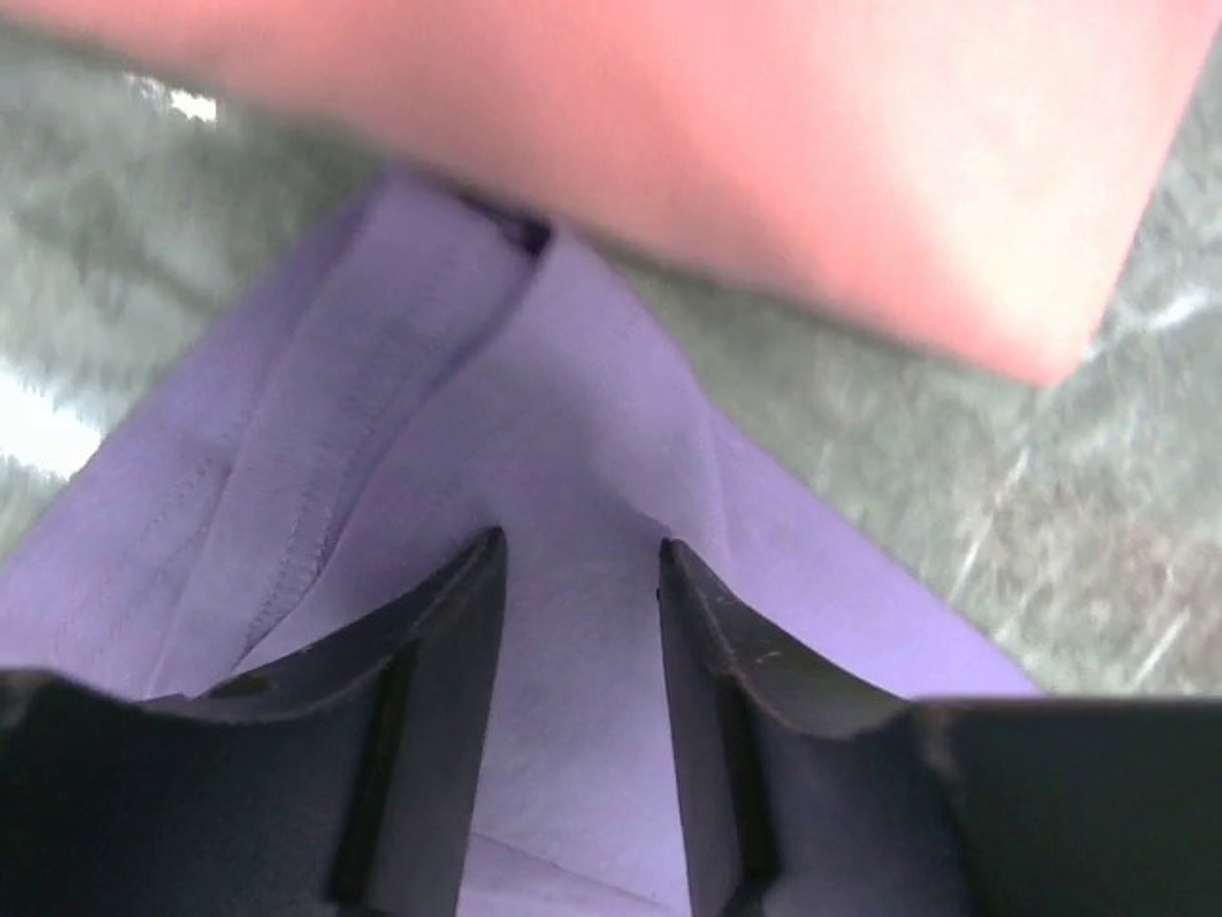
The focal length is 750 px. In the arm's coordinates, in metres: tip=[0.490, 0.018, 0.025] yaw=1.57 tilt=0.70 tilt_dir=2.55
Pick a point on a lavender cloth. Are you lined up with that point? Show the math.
Lavender cloth: at (422, 386)
Where the gripper would land if lowered vertically: (566, 539)
Offset right in the image ~ -0.027 m
Offset up in the image ~ 0.034 m
Image right, in the arm's axes = (cos(yaw), sin(yaw)) = (cos(1.57), sin(1.57)) = (0.001, 1.000)
Image up, in the arm's axes = (-sin(yaw), cos(yaw)) = (-1.000, 0.001)
Move = offset right * image right + offset up * image up = -0.027 * (0.001, 1.000) + 0.034 * (-1.000, 0.001) = (-0.034, -0.027) m
Target = tip + move = (0.490, 0.018) + (-0.034, -0.027) = (0.456, -0.009) m
Length of the move = sqrt((-0.034)**2 + (-0.027)**2) = 0.043 m
Lined up (within 0.02 m)? 0.043 >= 0.02, so no
